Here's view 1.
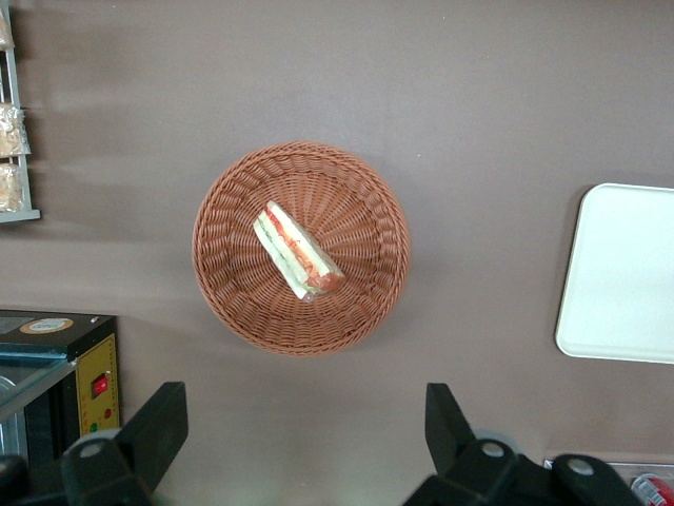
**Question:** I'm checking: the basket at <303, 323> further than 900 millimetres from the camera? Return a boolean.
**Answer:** False

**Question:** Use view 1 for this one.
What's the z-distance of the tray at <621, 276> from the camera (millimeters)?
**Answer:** 608

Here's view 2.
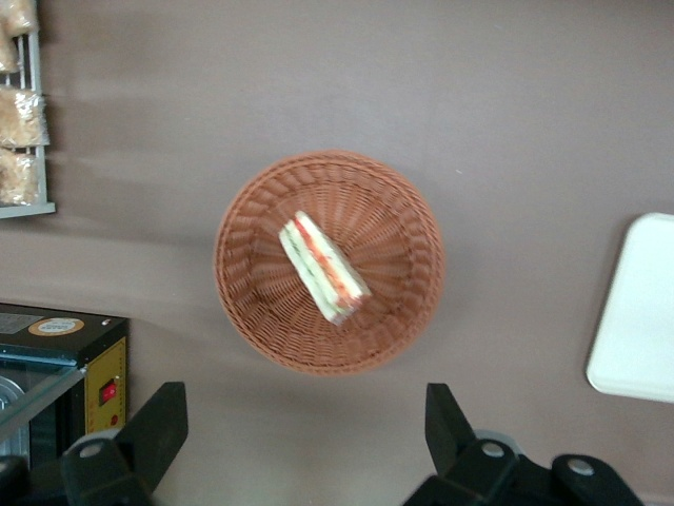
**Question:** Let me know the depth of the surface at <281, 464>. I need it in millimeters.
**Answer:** 643

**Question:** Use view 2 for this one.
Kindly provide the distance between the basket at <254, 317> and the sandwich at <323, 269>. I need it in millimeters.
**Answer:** 144

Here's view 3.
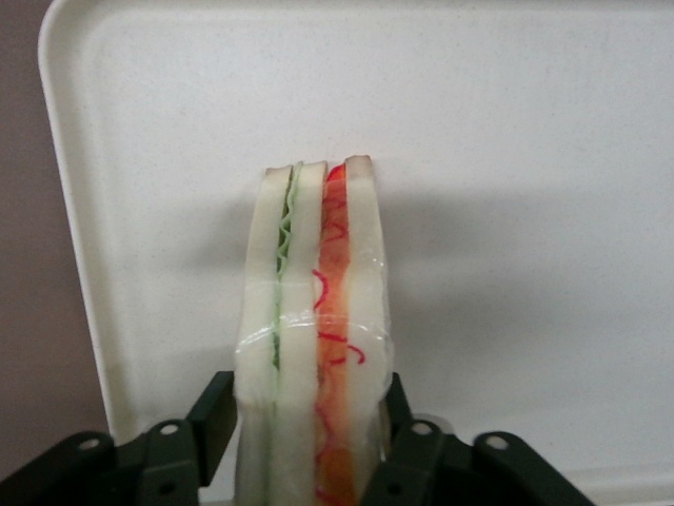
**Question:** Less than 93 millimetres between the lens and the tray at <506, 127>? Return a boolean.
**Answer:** False

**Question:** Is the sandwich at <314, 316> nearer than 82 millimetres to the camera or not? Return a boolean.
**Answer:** False

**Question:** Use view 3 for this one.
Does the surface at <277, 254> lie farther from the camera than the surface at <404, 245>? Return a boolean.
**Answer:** False

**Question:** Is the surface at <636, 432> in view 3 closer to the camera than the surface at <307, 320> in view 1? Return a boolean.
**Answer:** True

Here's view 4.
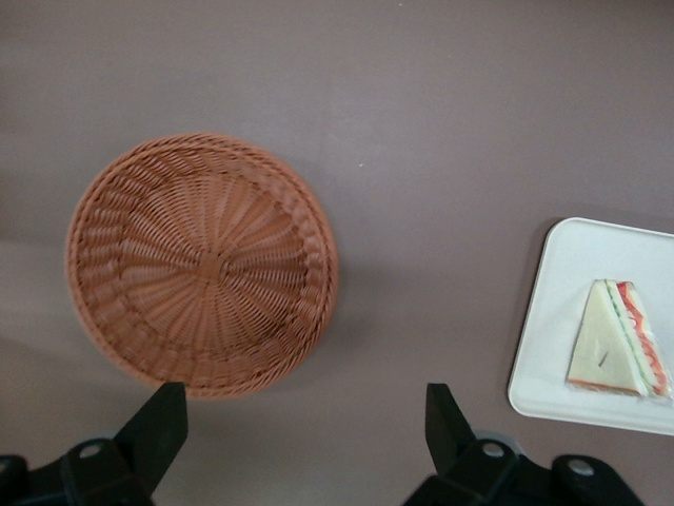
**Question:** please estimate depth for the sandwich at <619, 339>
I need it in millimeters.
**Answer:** 464

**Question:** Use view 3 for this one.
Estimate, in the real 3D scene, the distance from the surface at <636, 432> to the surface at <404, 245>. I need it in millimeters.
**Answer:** 178

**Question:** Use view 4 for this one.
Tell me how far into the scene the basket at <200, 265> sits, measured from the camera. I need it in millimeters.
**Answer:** 478

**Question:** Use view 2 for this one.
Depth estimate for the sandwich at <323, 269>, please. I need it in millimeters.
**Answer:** 477

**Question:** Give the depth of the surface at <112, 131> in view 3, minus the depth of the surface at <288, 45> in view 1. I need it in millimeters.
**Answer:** -380

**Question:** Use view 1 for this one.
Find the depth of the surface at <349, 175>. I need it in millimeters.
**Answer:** 549

